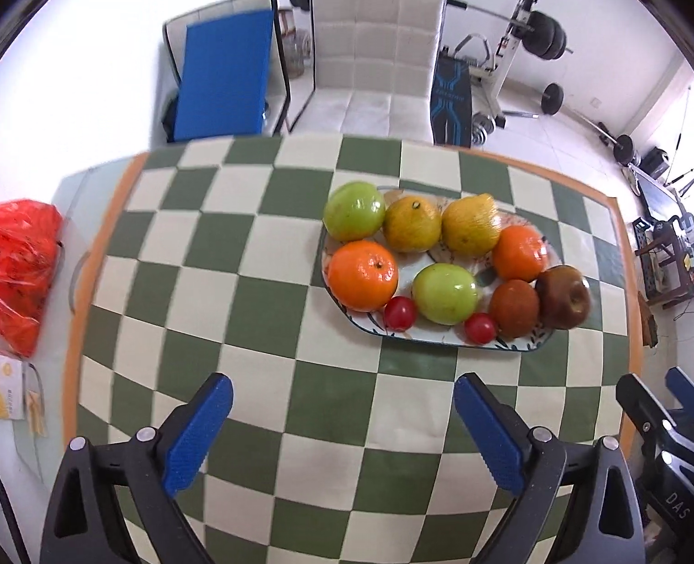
Determine whether the point at (211, 464) is positioned farther from the camera than the point at (457, 131). Answer yes or no. Answer: no
What depth does the camera see the point at (392, 403) at? Answer: 0.245 metres
What's the distance to the point at (487, 299) from the camera position? Answer: 0.267 metres
What's the z-distance of the point at (365, 349) from the camera? Answer: 0.261 metres
